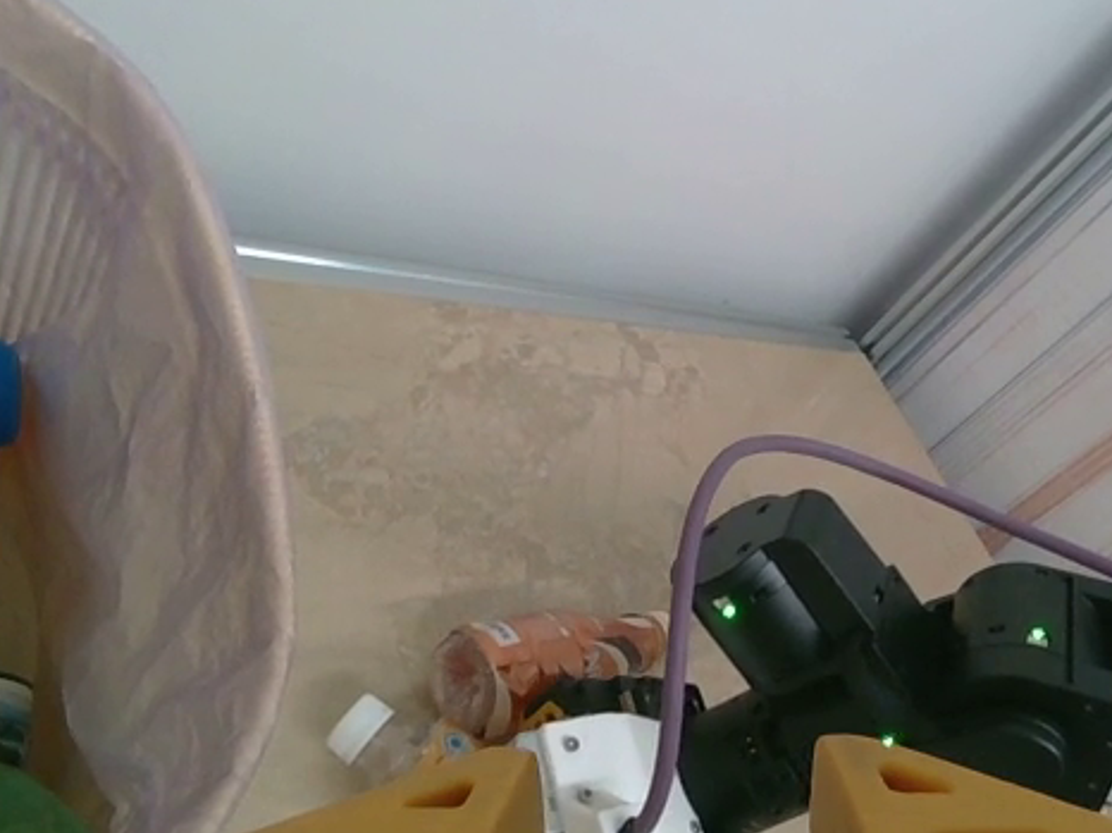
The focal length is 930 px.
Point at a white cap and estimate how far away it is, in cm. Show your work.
Location: (371, 714)
Endpoints: (336, 752), (380, 702)
Size in the image = sqrt((380 - 336)^2 + (752 - 702)^2) = 67 px
Actual size ≈ 3.1 cm
Depth = focal length * actual size / size in the image = 930 * 3.1 / 67 = 43.0 cm
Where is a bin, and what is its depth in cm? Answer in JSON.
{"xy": [68, 237], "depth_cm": 23.9}
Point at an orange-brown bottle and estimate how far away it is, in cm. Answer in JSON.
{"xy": [492, 667], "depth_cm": 45.4}
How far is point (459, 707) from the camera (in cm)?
47.0
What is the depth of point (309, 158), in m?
0.674
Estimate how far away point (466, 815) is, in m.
0.075
